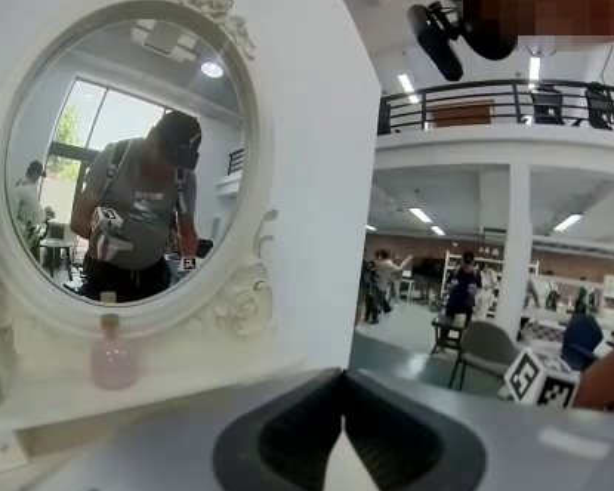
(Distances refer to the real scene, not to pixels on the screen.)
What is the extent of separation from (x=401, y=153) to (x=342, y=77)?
2.48 meters

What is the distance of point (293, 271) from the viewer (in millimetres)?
641

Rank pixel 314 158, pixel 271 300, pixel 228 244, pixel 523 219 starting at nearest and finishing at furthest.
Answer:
pixel 228 244, pixel 271 300, pixel 314 158, pixel 523 219

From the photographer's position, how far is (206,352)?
43.4cm

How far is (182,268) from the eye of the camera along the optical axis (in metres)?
0.42

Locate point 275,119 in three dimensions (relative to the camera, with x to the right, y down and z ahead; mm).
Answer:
(-84, -321, 532)

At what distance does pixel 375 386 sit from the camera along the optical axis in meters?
0.08

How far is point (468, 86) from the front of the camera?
238.1cm

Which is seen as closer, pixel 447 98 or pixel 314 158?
pixel 314 158

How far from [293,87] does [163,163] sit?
16.20 inches

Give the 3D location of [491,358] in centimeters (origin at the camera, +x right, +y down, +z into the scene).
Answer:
(125.9, 78.0, 111.8)

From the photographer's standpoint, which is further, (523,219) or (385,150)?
(385,150)

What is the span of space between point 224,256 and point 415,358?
9.389 feet

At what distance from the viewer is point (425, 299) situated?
555.9 centimetres

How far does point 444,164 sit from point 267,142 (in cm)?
278.5

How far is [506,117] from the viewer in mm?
2013

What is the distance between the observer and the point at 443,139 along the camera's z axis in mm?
2394

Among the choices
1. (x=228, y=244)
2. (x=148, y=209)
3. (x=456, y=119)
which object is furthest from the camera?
(x=456, y=119)

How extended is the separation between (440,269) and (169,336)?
6.45 m

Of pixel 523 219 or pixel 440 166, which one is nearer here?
pixel 523 219

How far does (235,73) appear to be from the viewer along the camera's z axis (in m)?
0.45

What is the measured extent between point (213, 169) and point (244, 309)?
32.2 cm

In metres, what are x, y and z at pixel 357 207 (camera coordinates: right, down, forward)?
(0.222, -0.170, 0.970)
